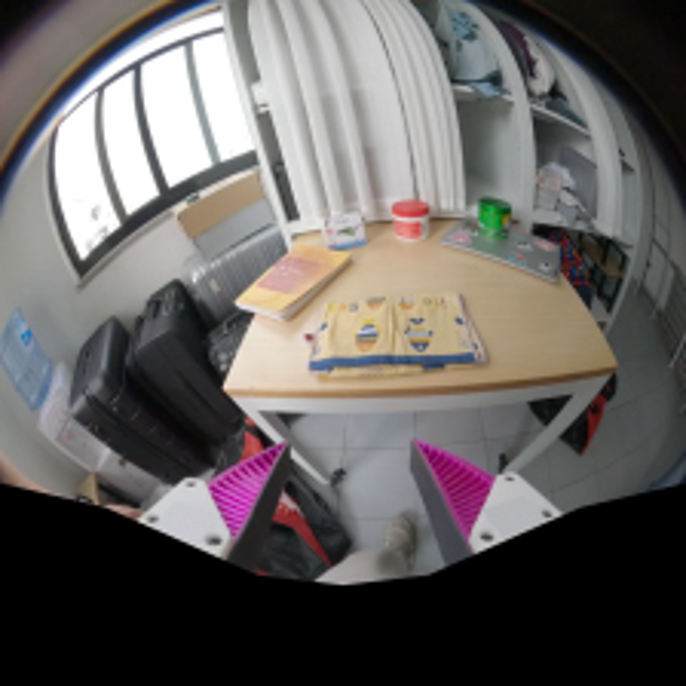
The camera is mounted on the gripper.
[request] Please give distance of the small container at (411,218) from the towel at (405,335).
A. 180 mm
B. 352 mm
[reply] B.
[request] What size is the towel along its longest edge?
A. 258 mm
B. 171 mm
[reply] A.
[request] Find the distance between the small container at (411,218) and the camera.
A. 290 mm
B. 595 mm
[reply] B.
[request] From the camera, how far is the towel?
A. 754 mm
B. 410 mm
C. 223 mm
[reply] B.
